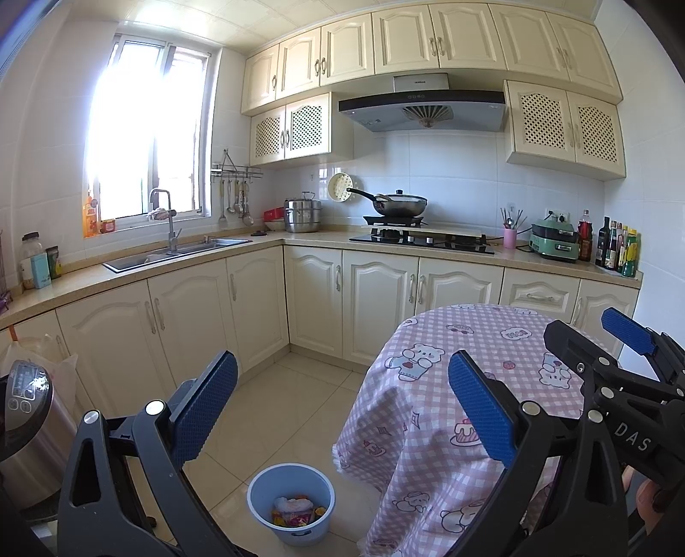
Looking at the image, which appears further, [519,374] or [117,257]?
[117,257]

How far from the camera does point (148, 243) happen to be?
4.134ft

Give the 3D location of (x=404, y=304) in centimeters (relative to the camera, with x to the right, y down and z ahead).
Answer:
(30.3, 12.6, 127.1)

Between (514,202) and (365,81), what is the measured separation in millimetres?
1163

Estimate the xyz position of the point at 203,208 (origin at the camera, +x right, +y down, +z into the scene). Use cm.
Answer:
(-99.7, -50.5, 166.3)

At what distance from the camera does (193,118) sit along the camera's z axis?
1.459 meters

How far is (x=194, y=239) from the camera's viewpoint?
1531mm

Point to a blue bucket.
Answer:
[291, 506]

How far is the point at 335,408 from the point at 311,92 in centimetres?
188.8

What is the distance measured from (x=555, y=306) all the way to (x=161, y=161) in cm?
239.8

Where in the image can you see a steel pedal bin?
[26,429]

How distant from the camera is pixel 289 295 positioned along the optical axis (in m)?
1.626

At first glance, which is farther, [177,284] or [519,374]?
[177,284]

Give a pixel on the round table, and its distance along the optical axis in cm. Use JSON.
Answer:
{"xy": [492, 343], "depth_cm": 49.2}

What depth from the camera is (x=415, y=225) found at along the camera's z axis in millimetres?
1435

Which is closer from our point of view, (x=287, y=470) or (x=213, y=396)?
(x=213, y=396)

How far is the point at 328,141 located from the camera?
1.511 metres

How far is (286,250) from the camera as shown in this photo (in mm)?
1546

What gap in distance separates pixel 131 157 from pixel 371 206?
1689 millimetres

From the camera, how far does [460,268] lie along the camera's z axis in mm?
1098
